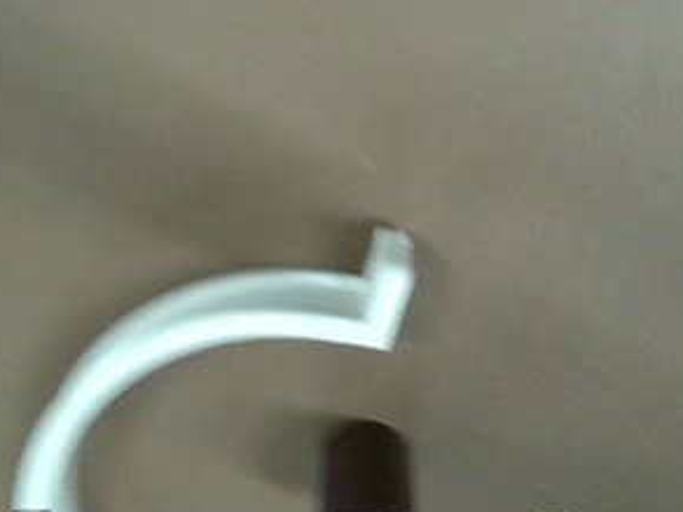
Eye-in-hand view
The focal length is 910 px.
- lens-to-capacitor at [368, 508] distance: 25.3 cm.
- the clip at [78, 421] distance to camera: 25.4 cm.
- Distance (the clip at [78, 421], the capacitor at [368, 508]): 8.4 cm.
